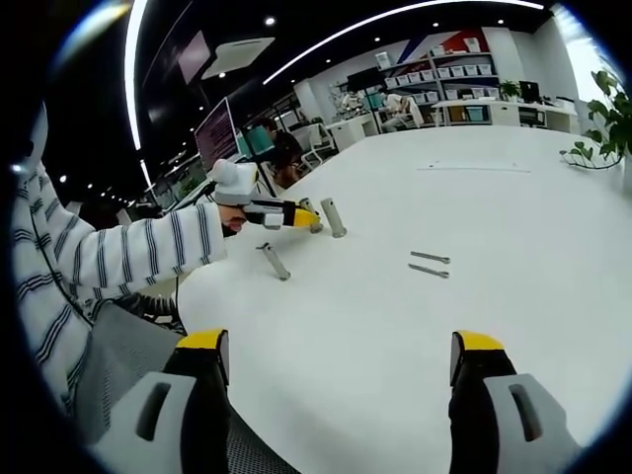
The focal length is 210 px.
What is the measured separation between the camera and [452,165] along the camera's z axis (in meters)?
0.41

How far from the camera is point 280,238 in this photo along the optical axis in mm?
422

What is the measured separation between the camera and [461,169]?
0.38 m

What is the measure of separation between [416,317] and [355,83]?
13.523ft

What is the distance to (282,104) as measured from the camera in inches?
199.09

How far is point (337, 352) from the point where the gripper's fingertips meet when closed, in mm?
73

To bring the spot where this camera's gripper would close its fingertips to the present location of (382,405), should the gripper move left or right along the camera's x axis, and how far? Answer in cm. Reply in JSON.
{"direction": "right", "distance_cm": 3.8}

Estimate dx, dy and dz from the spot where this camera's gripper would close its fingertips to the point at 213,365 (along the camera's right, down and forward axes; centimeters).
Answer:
(-7.2, 1.1, -3.2)

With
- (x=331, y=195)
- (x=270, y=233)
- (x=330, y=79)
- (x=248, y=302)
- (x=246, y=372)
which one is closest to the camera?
(x=246, y=372)

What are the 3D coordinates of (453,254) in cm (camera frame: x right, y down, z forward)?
(15.1, 1.5, 22.2)

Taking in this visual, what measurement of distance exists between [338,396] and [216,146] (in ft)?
2.85

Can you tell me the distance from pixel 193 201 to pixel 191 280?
0.22 meters

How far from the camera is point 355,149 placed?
2.886ft

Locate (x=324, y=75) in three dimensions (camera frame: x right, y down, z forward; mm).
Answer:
(-135, -4809, 4661)

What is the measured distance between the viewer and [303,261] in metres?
0.33

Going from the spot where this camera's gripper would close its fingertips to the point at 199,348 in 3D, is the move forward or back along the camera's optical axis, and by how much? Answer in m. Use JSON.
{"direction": "back", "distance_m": 0.021}

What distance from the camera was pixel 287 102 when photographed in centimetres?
505.2

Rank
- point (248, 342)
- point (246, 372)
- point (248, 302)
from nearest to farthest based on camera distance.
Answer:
point (246, 372) → point (248, 342) → point (248, 302)

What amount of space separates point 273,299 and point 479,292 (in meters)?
0.26

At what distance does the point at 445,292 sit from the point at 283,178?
2.24 m

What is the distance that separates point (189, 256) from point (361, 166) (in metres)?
0.55

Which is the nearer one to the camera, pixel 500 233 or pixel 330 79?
pixel 500 233

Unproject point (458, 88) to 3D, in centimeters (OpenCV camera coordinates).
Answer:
(290.7, -344.6, 305.8)

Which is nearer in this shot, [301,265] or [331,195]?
[301,265]

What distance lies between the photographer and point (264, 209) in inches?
12.85

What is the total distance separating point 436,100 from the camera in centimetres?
359.5

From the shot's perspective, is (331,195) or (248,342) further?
(331,195)
